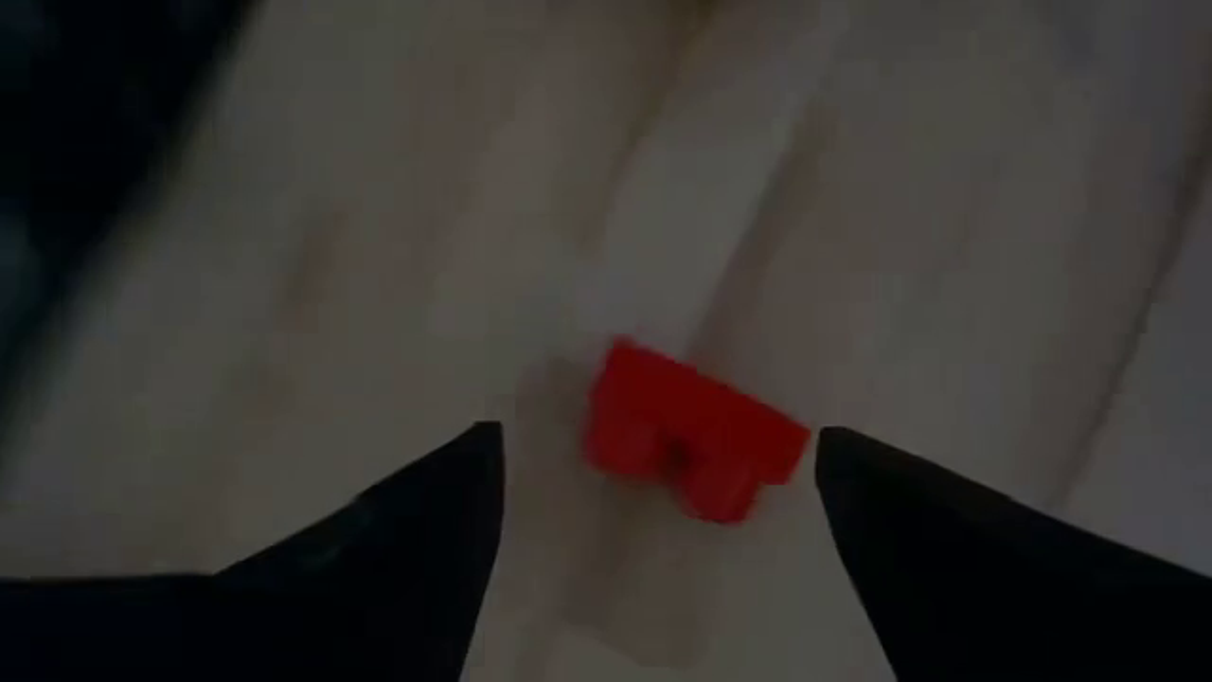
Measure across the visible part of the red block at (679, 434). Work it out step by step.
Actual size ≈ 5.7 cm
Edge pixels: (593, 392), (778, 484)
Size in the image = sqrt((778 - 593)^2 + (484 - 392)^2) = 207 px
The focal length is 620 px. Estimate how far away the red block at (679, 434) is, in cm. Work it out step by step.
Distance from the camera = focal length * actual size / size in the image = 620 * 5.7 / 207 = 17.1 cm
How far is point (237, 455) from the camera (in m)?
0.204
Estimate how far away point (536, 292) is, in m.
0.207
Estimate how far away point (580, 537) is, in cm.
19.9
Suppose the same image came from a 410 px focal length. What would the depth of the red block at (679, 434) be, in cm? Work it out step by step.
Distance from the camera = focal length * actual size / size in the image = 410 * 5.7 / 207 = 11.3 cm
